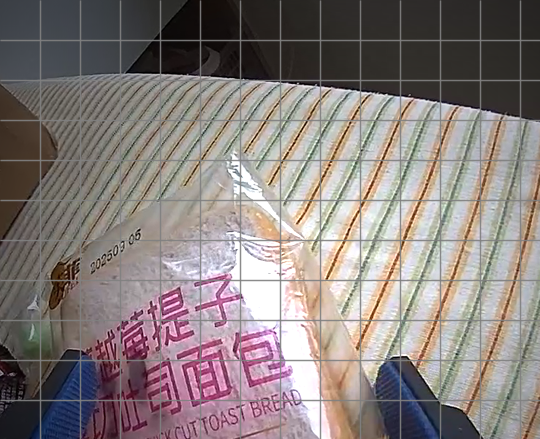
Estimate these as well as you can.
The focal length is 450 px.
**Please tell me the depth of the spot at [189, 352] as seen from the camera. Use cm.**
9.6 centimeters

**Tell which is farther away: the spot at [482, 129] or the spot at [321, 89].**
the spot at [321, 89]

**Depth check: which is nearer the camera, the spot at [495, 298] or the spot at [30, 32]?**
the spot at [495, 298]

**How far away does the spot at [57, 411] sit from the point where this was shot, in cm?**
8.3 centimeters

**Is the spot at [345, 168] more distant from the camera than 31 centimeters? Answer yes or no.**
no

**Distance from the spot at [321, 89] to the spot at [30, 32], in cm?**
38.2 centimeters

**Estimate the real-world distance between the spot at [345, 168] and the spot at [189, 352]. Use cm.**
9.3 centimeters

